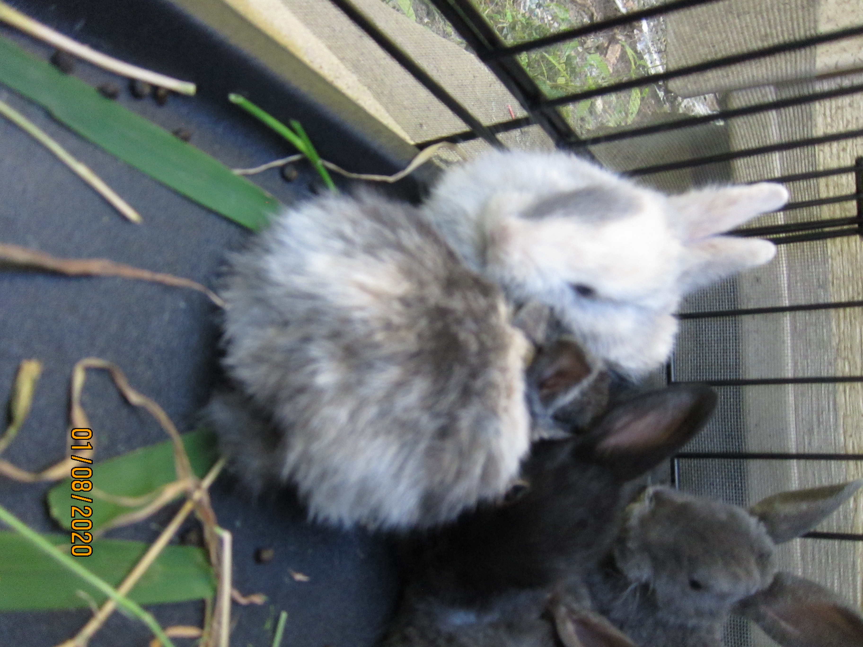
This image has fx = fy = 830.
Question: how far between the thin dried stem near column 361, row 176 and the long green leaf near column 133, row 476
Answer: Approximately 14.8 cm.

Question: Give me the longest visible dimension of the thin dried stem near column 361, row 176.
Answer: Around 10.3 cm, longest side.

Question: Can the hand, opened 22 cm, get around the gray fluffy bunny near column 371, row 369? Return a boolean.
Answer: true

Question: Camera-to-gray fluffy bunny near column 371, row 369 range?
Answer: Estimated at 24.5 cm.

